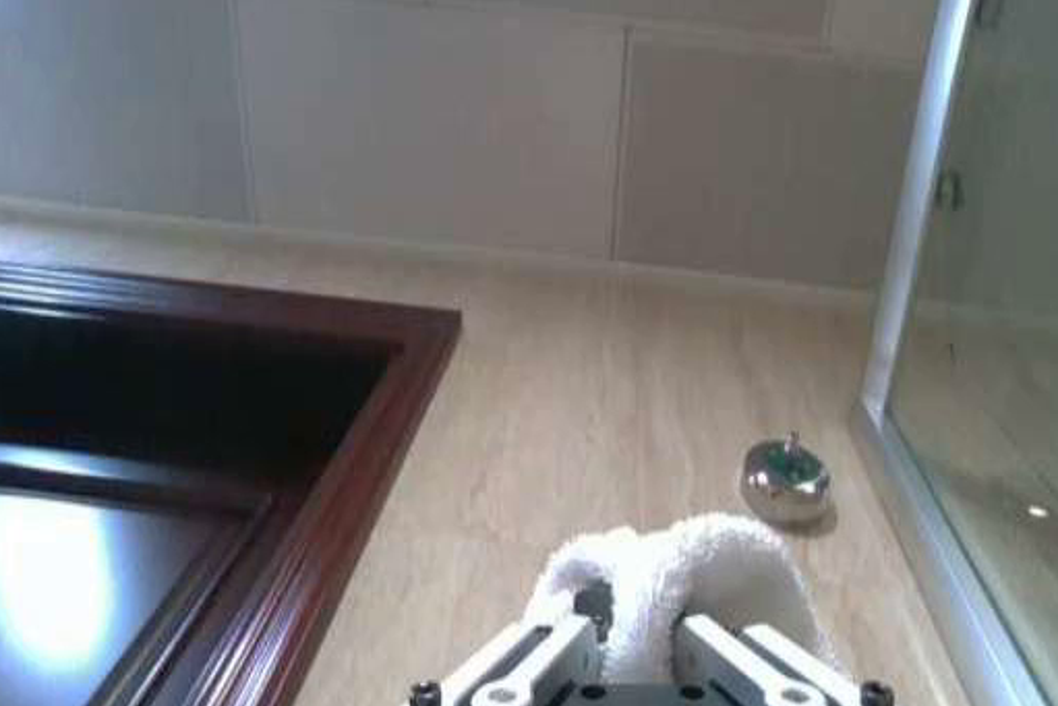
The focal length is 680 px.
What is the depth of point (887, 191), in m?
1.050
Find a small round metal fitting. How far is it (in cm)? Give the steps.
Pixel: (783, 481)
Opposite edges: (742, 480), (831, 480)
Apparent span = 831 - 742 = 89 px
True span ≈ 8.8 cm
Distance from the camera = focal length × true span / apparent span = 680 × 8.8 / 89 = 67.2 cm
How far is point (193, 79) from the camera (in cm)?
106.3
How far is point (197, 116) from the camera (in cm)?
108.0
